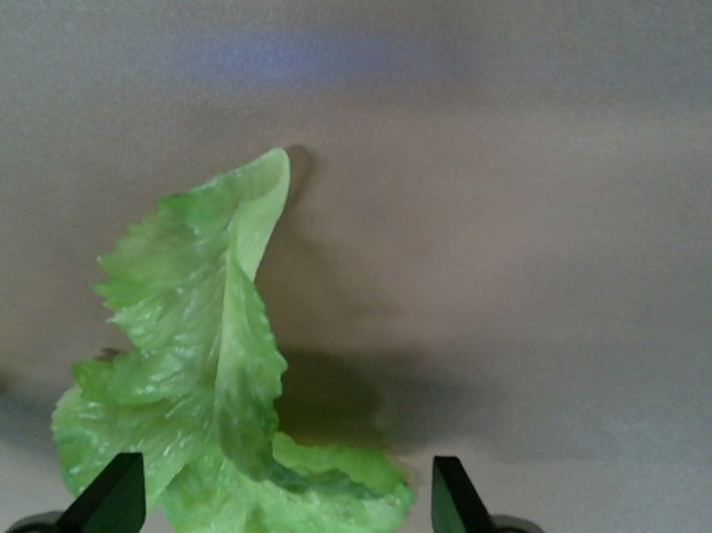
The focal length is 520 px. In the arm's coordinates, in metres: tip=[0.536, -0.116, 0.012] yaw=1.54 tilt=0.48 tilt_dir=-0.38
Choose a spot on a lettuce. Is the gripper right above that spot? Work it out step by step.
Lettuce: pixel (186, 399)
Going straight down, the gripper lands at: (303, 430)
Error right in the image ≈ -0.030 m
Error up in the image ≈ 0.028 m
Image right, in the arm's axes = (cos(yaw), sin(yaw)) = (cos(1.54), sin(1.54)) = (0.031, 1.000)
Image up, in the arm's axes = (-sin(yaw), cos(yaw)) = (-1.000, 0.031)
Move = error right × image right + error up × image up = -0.030 × (0.031, 1.000) + 0.028 × (-1.000, 0.031) = (-0.029, -0.029) m
Target = tip + move = (0.536, -0.116) + (-0.029, -0.029) = (0.507, -0.145) m
Distance to move = √((-0.029)² + (-0.029)²) = 0.041 m
Lined up (within 0.02 m)? 0.041 ≥ 0.02, so no
